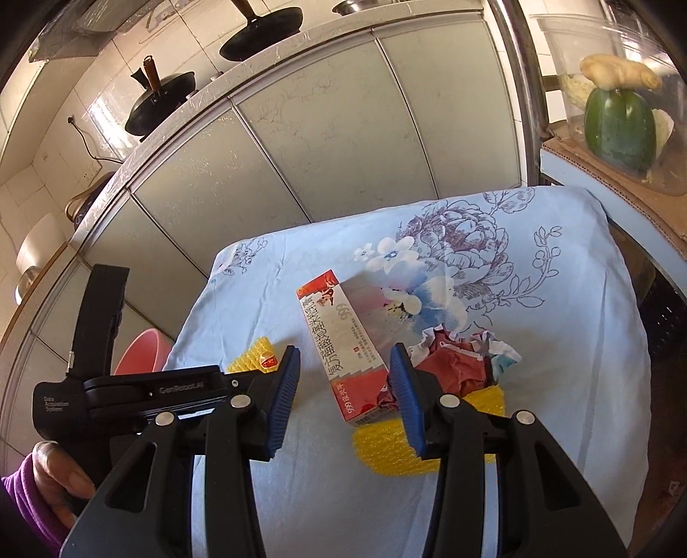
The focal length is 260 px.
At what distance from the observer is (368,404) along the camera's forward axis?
150mm

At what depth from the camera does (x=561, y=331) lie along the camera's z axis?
0.441 ft

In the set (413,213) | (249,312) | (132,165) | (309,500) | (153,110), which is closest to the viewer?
(309,500)

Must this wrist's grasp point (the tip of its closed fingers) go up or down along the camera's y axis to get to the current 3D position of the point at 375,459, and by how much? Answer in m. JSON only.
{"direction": "down", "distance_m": 0.057}

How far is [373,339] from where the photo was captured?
206 mm

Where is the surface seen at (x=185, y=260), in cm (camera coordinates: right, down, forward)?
(-50.6, -7.3, 73.2)

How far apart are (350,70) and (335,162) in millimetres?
258

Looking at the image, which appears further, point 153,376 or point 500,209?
point 500,209

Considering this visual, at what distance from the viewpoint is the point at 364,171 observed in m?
0.682

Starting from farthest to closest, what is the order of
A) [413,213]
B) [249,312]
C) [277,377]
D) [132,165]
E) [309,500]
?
[132,165], [249,312], [413,213], [309,500], [277,377]

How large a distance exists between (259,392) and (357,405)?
0.286 ft

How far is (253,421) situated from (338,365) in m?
0.109

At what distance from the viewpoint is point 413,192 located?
2.482 ft

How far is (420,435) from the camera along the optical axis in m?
0.068

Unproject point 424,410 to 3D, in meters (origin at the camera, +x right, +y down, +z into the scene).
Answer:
(0.025, 0.040, 0.074)

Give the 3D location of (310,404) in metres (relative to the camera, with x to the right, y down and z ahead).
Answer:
(-0.027, 0.095, 0.190)

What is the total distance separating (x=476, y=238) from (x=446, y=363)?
14.0 centimetres

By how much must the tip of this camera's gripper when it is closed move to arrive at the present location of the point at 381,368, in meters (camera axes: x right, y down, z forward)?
(0.023, 0.018, 0.033)

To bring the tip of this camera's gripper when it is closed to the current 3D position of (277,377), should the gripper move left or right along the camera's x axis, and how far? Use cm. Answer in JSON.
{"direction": "left", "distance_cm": 2.6}

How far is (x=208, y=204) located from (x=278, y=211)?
0.670 feet

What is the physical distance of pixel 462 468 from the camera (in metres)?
0.049

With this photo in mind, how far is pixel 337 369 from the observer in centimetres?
17.5

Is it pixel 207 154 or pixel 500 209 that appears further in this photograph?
pixel 207 154

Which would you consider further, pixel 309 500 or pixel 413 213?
pixel 413 213

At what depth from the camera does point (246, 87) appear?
0.468 meters

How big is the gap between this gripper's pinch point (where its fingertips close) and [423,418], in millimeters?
62

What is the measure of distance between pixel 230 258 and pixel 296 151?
380 mm
